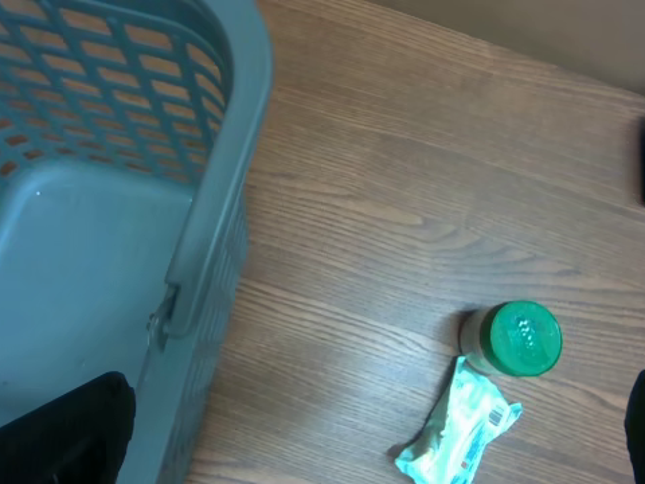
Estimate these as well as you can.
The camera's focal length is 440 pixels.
how far away is the grey basket from the camera in this shot
(Unit: cm) No need to be exact. Reply in plain English. Somewhere near 30 centimeters.
What gripper opening do I need for the jar (cm)? No need to be exact. Reply in plain English. Around 6 centimeters across.
Determine the length of the jar. (Unit: cm) No need to be exact. Reply in plain English. Around 10 centimeters, longest side.
